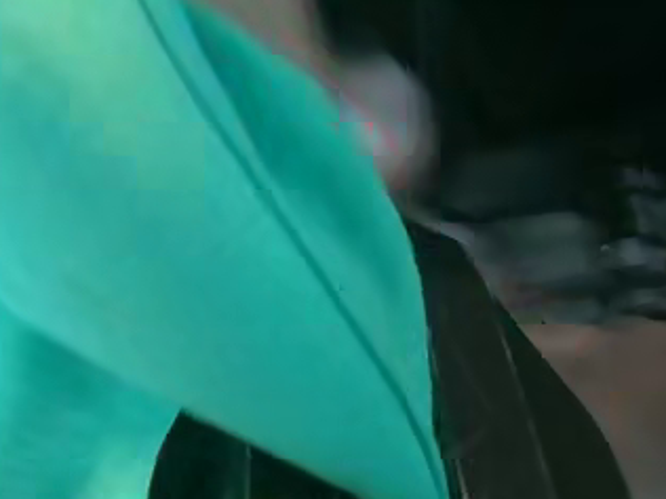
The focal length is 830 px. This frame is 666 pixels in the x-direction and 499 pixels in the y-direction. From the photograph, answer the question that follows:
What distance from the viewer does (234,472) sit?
0.063 meters

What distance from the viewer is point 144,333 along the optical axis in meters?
0.063

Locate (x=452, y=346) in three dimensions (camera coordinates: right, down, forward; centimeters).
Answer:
(1.0, 0.8, 7.0)

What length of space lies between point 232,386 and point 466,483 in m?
0.018

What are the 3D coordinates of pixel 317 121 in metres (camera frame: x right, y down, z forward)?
(-0.001, -0.011, 0.068)

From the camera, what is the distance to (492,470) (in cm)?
6.2

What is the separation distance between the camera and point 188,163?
58mm

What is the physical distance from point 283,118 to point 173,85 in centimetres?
1.1

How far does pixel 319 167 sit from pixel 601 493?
0.032m

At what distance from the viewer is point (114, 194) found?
0.058m

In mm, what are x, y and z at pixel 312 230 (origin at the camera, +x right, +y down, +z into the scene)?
(-2, -1, 62)

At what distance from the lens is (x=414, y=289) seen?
0.070 meters

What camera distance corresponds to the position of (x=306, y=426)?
0.063 metres

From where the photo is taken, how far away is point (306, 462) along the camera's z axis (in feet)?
0.209

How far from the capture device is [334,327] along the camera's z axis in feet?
0.200
